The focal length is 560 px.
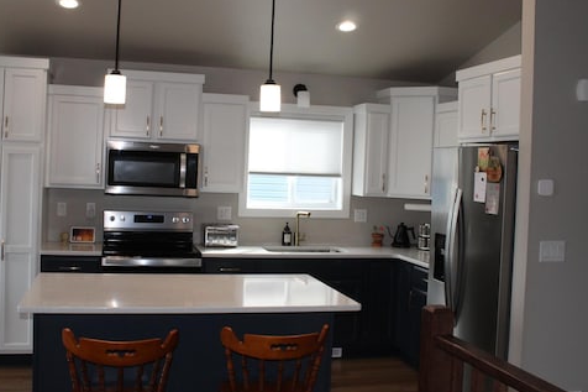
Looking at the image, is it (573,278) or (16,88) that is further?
(16,88)

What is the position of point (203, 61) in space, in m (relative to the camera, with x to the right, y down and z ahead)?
(-0.80, -1.18, 4.82)

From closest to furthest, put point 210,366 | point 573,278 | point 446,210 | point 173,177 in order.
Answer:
point 210,366
point 573,278
point 446,210
point 173,177

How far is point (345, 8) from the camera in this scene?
13.4ft

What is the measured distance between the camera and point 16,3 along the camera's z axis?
3.80 m

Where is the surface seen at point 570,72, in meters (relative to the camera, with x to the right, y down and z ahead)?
(1.49, -0.67, 3.09)

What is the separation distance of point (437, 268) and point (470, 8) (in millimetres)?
1926

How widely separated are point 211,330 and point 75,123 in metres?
2.52

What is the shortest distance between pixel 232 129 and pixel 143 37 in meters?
1.03

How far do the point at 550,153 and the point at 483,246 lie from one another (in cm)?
65

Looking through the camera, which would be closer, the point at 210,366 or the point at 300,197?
the point at 210,366

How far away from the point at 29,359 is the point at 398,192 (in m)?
3.29

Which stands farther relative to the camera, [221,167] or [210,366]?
[221,167]

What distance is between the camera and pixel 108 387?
96.0 inches

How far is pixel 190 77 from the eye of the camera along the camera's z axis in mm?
4517

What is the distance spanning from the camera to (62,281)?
286 cm

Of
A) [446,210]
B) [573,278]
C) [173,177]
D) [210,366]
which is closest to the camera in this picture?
[210,366]

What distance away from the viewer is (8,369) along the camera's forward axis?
4069mm

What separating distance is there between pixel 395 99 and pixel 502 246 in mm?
2087

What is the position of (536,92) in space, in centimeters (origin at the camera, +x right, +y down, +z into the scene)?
(129, -55, 304)

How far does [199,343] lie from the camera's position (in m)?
2.64

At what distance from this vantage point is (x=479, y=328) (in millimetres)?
3407

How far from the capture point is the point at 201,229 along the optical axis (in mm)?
4952
